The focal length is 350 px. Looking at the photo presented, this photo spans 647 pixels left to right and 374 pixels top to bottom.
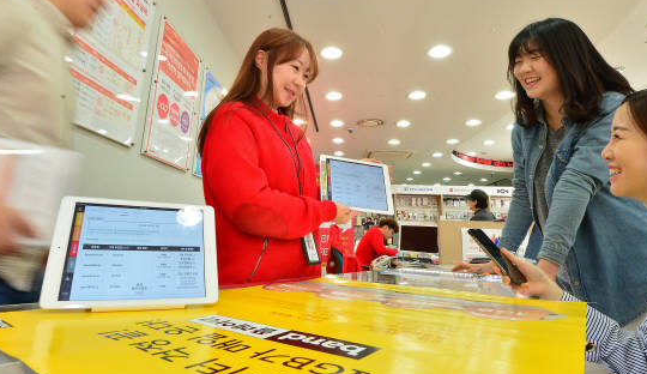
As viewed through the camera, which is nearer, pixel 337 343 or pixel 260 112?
pixel 337 343

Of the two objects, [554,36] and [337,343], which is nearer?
[337,343]

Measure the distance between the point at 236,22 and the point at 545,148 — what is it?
2653 mm

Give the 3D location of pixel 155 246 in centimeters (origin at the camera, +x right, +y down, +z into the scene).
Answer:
(-32, 11, 65)

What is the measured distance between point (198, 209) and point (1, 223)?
12.7 inches

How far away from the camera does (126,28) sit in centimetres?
165

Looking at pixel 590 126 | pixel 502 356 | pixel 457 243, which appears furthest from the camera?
pixel 457 243

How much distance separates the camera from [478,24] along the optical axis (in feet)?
10.6

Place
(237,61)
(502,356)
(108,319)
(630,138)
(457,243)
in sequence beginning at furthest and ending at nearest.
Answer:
(237,61)
(457,243)
(630,138)
(108,319)
(502,356)

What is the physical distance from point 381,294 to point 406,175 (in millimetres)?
10761

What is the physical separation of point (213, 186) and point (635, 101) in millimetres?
986

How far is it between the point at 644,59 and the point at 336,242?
444 centimetres

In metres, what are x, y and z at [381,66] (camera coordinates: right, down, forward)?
(0.64, -1.36, 3.99)

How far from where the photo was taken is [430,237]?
3.47 metres

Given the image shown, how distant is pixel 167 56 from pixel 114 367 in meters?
2.12

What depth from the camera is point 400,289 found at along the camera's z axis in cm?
93

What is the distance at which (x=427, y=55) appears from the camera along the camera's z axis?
3.78 metres

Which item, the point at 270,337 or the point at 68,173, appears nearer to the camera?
the point at 270,337

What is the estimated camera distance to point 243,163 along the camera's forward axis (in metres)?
0.88

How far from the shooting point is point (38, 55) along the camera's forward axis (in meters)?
0.68

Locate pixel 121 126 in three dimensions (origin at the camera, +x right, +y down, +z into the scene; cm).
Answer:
(-98, -29, 164)

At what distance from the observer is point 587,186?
1005 millimetres

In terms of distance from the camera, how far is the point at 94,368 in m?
0.30
